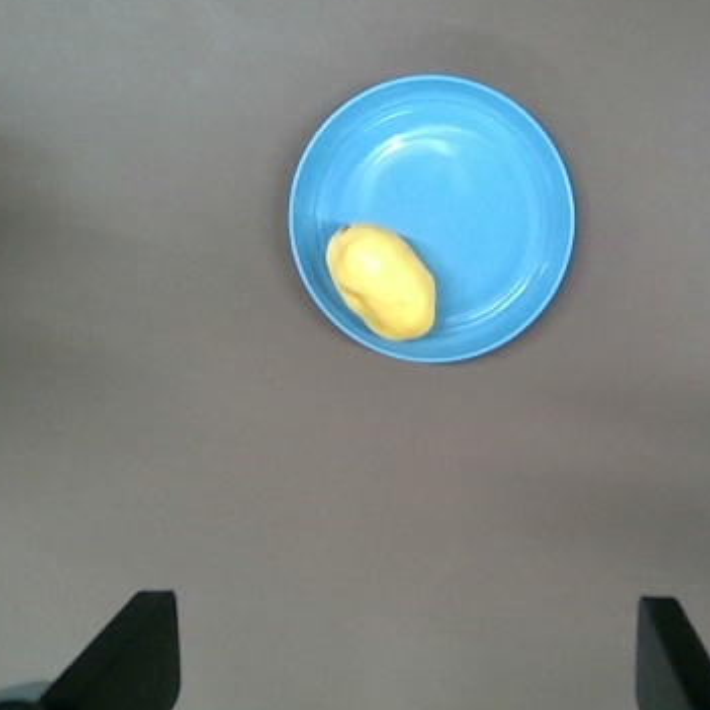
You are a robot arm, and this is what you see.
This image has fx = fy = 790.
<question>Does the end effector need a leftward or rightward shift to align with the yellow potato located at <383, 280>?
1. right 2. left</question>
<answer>2. left</answer>
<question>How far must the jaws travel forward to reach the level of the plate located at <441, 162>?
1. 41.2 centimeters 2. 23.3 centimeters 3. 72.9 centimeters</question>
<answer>1. 41.2 centimeters</answer>
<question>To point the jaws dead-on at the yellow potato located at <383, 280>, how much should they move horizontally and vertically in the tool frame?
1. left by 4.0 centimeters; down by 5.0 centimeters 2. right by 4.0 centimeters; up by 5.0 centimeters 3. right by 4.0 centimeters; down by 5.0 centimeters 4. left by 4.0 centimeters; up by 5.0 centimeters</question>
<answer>4. left by 4.0 centimeters; up by 5.0 centimeters</answer>
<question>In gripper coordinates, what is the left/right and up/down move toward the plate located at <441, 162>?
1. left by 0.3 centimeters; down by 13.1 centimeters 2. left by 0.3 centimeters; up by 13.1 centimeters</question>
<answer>2. left by 0.3 centimeters; up by 13.1 centimeters</answer>
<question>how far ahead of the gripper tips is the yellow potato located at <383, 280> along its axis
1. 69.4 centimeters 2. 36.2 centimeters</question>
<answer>2. 36.2 centimeters</answer>
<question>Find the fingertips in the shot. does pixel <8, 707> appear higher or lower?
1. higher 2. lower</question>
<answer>2. lower</answer>
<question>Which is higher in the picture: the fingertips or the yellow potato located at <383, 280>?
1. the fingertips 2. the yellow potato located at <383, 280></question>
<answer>2. the yellow potato located at <383, 280></answer>
